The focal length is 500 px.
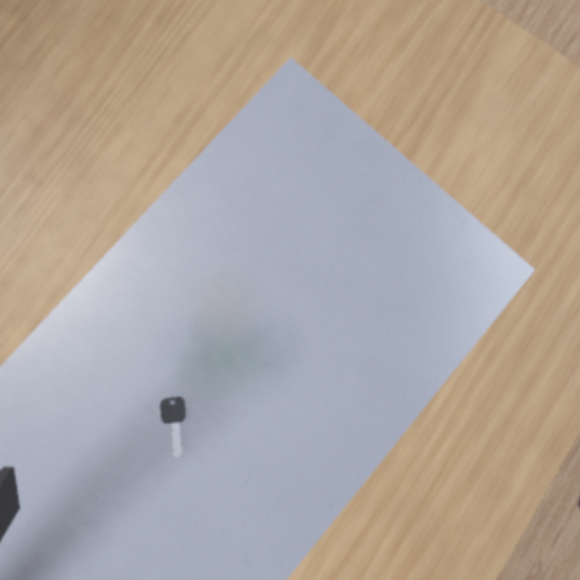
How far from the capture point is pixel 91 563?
0.37 metres

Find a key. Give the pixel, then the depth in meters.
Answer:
(174, 418), 0.375 meters

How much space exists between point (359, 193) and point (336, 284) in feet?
0.25

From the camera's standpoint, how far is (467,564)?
0.41m

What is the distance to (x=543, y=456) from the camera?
0.41 m

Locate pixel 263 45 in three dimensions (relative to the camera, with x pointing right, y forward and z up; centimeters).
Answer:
(-2.1, 39.5, 20.1)

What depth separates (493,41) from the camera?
0.42m

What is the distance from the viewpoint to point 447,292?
40.9cm

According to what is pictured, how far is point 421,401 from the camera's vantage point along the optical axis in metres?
0.40

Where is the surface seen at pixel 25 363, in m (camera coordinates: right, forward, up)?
(-0.198, 0.365, -0.055)

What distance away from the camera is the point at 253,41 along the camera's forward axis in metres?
0.39

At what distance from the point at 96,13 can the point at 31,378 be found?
11.49 inches

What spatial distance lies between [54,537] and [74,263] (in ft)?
0.65

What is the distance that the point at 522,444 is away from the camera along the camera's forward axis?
0.41 m
